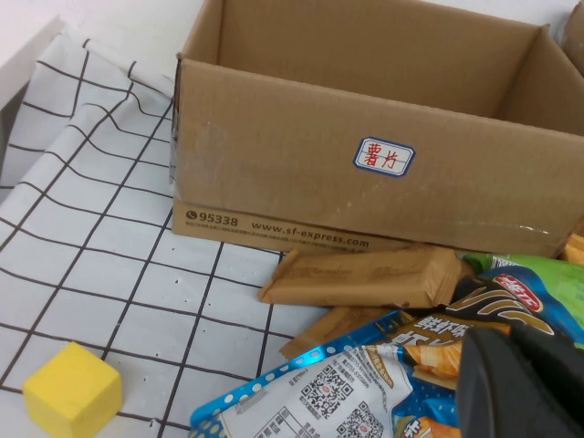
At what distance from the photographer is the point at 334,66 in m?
0.589

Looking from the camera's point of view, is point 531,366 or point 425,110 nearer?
point 531,366

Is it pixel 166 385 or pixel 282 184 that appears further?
pixel 282 184

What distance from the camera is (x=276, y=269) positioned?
43.7 centimetres

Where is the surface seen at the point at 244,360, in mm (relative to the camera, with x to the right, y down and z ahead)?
(-30, 90, 369)

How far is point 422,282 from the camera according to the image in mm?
354

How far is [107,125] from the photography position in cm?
54.2

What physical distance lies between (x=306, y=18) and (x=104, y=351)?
38.0 centimetres

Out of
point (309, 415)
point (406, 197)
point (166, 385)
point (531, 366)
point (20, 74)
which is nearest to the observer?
point (531, 366)

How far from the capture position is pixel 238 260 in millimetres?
441

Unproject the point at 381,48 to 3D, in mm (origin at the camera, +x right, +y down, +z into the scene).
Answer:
(97, -184, 574)

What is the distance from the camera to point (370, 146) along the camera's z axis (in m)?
0.394

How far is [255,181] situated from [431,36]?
26.9 cm

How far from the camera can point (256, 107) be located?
38.8 centimetres

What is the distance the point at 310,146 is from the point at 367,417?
0.201m

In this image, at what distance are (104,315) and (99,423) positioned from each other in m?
0.084

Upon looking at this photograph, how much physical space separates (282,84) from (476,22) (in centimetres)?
28.0

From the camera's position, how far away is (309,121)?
38.9 cm

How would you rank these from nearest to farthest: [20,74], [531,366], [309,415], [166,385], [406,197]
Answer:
[531,366] → [309,415] → [166,385] → [406,197] → [20,74]

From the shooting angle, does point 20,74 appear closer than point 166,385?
No

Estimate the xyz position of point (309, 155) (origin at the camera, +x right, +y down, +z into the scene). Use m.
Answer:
(0.016, -0.052, 0.404)

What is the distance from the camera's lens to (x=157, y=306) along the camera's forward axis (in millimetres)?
387

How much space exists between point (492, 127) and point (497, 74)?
0.241m
